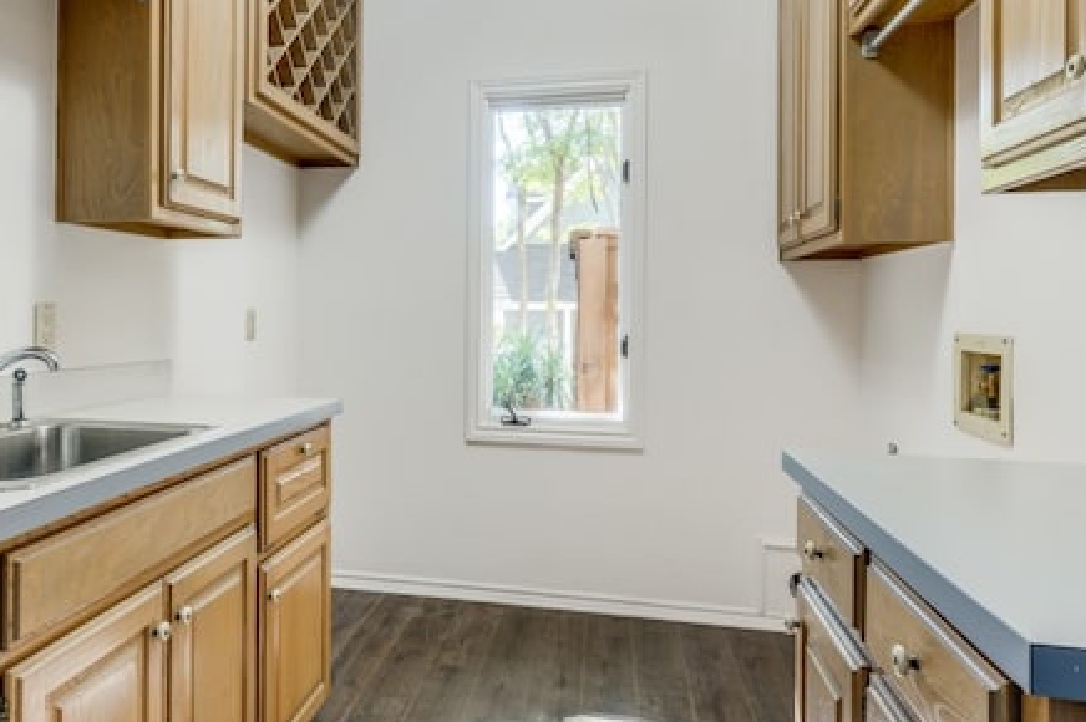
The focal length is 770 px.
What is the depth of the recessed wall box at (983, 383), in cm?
180.0
